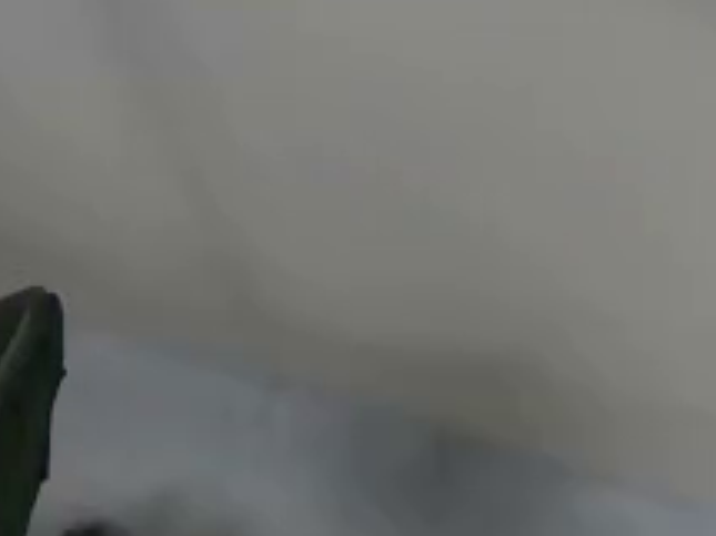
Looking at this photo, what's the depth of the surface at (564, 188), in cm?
I'd estimate 53.5 centimetres.
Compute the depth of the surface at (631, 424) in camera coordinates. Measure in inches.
I'd estimate 28.1 inches.
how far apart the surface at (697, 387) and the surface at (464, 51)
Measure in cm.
About 27.9 centimetres.
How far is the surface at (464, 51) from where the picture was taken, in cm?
Estimated at 48.3 centimetres.
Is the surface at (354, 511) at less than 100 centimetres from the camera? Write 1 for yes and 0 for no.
1
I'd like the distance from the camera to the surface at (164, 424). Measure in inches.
Close to 35.7 inches.
